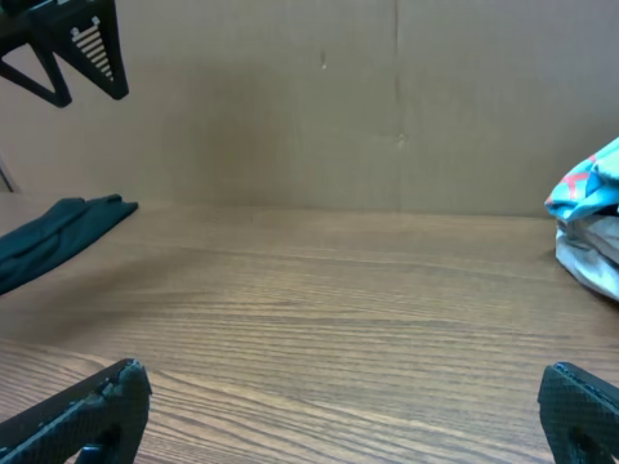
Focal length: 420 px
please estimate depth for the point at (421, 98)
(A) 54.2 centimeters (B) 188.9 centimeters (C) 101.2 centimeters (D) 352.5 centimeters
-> A
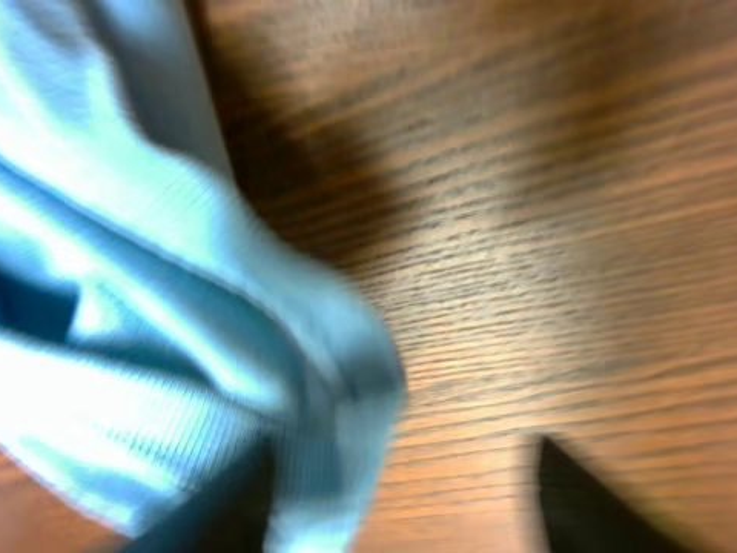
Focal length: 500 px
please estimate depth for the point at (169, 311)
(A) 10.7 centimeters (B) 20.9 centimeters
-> A
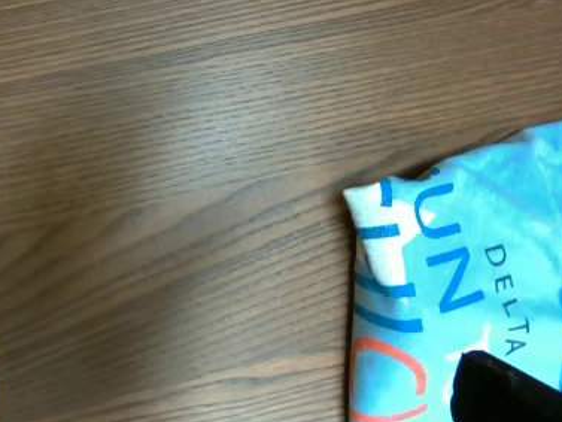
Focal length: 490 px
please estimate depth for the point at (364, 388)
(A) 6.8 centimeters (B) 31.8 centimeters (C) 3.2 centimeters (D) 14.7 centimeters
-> B
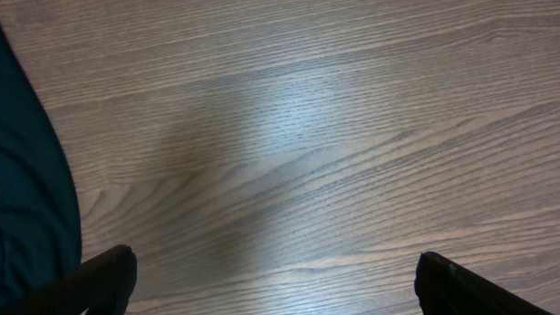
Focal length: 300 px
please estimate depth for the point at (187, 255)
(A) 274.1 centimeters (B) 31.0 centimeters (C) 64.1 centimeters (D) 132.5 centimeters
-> B
